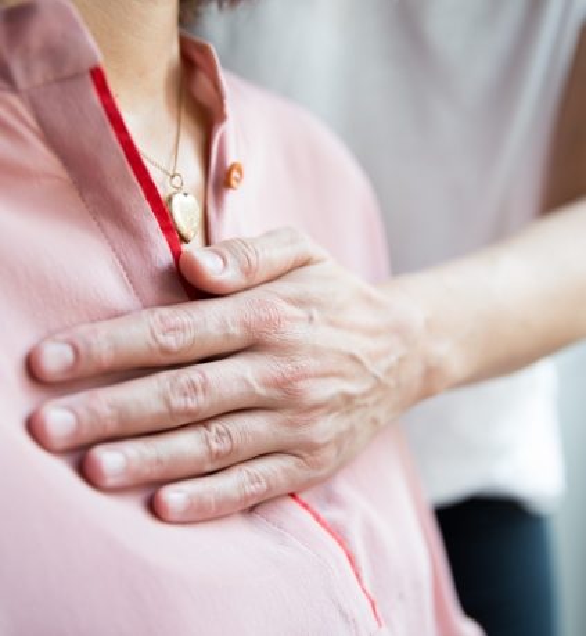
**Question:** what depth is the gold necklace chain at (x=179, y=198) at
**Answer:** Roughly 18.1 inches

